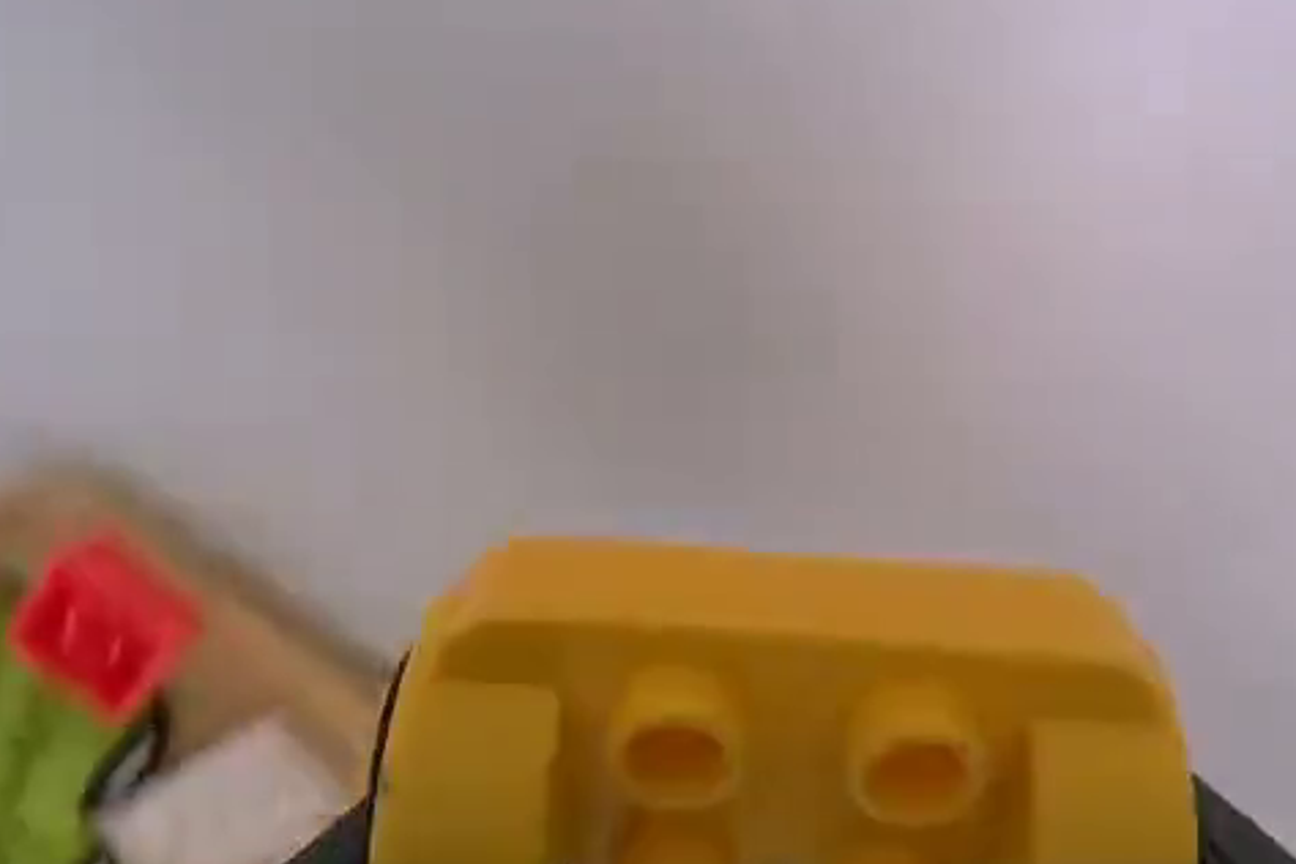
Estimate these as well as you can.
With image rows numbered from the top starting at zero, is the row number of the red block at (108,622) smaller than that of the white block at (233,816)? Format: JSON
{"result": "yes"}

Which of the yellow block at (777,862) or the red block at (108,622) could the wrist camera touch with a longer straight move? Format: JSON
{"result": "the red block"}

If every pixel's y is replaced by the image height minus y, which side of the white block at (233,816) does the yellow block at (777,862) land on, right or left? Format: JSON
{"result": "right"}

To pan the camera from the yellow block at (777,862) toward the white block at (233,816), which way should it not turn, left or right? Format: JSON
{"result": "right"}

